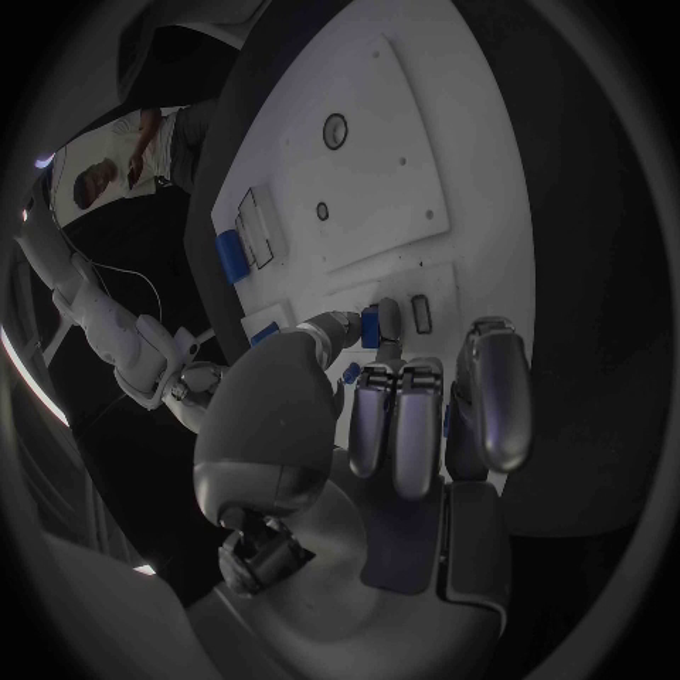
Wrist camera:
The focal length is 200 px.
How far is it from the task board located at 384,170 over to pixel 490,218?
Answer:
roughly 66 mm
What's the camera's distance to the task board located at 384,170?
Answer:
roughly 97 mm
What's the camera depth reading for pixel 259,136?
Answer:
roughly 144 mm
